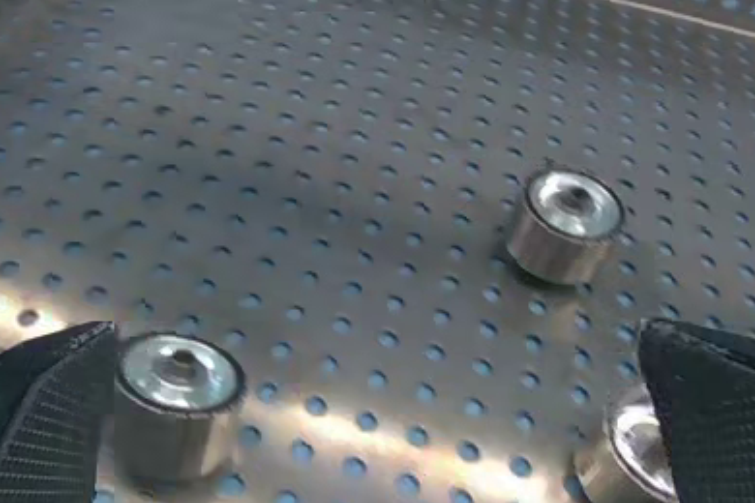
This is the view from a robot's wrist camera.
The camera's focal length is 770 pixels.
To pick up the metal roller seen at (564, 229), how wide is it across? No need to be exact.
0.04 meters

